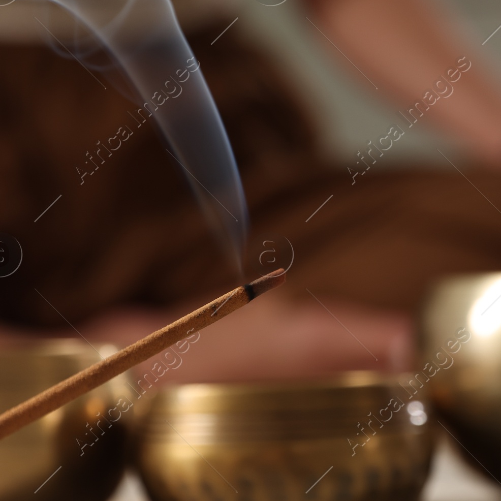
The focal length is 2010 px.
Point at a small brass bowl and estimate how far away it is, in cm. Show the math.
Location: (284, 463)
Edge pixels: (138, 468), (430, 456)
Size in pixels = √((430 - 138)² + (468 - 456)²) = 292 px
Real size ≈ 9.9 cm
Distance = focal length × real size / size in pixels = 2010 × 9.9 / 292 = 68.1 cm
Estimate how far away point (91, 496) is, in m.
0.71
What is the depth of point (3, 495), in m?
0.68
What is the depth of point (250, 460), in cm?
67.0
